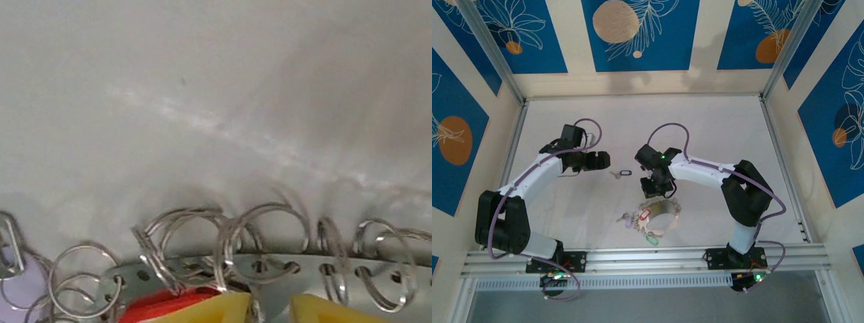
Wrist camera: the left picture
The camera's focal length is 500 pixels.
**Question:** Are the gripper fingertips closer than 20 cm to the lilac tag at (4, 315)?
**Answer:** Yes.

